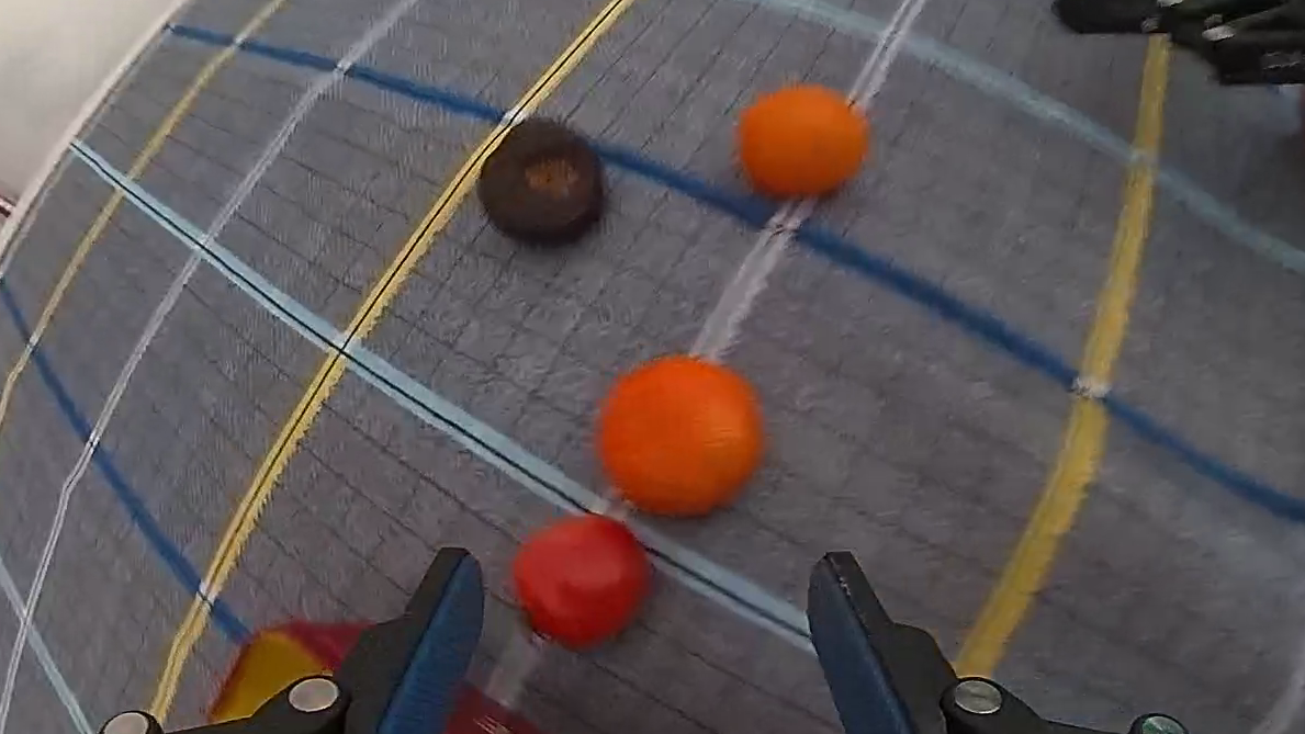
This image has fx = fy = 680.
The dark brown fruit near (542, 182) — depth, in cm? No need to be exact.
21 cm

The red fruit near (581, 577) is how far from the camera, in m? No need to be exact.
0.17 m

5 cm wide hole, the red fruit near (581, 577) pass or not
yep

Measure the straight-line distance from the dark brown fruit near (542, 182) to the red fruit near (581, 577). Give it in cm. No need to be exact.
12 cm

